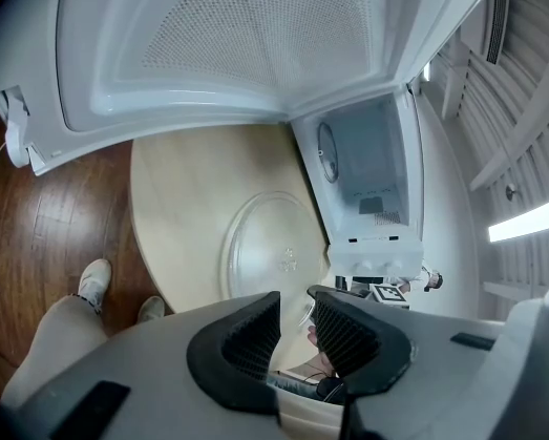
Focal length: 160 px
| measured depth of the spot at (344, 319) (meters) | 0.074 |
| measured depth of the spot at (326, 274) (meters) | 0.447 |
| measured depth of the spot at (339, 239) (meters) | 0.404 |
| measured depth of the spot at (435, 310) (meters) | 1.690 |
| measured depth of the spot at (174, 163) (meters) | 0.147 |
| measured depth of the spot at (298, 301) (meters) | 0.312 |
